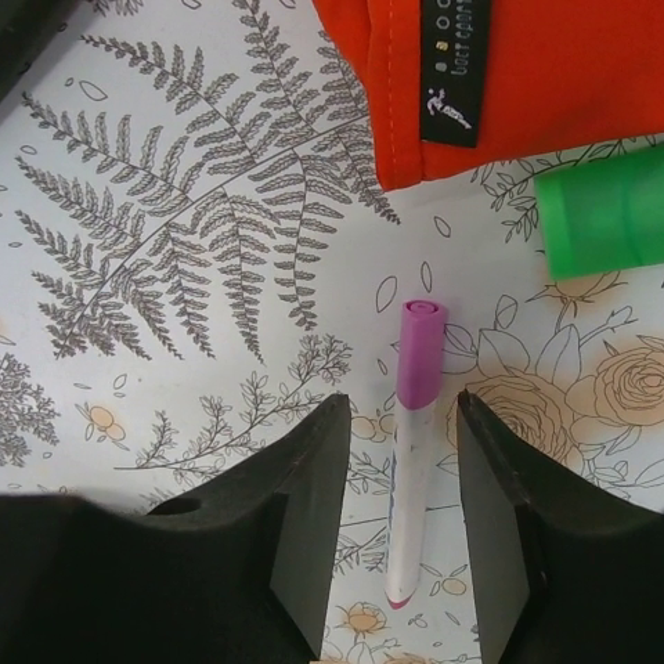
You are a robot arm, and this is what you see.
<question>Suppose the teal cap seen at (x=617, y=213) stays put and the gripper edges left from the camera's view. Does the gap between them shrink?</question>
<answer>no</answer>
<question>In a left-to-right scan of the image, is the teal cap seen at (x=617, y=213) met after or before the midpoint?</question>
<answer>after</answer>
